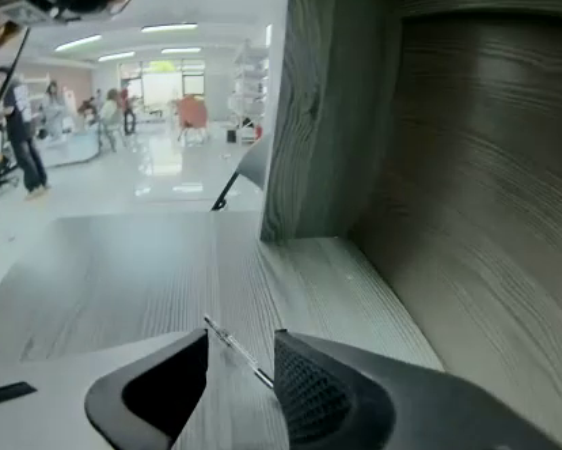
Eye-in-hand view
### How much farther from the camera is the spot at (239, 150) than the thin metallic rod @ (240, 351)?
The spot at (239, 150) sits 326.2 cm further back.

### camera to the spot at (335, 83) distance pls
About 18.1 cm.

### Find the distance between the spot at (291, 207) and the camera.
It's about 24.9 cm away.

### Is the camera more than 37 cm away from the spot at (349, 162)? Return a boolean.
False

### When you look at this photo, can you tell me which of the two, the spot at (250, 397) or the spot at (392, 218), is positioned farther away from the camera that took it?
The spot at (392, 218) is more distant.

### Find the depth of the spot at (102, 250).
Estimated at 18.3 cm.

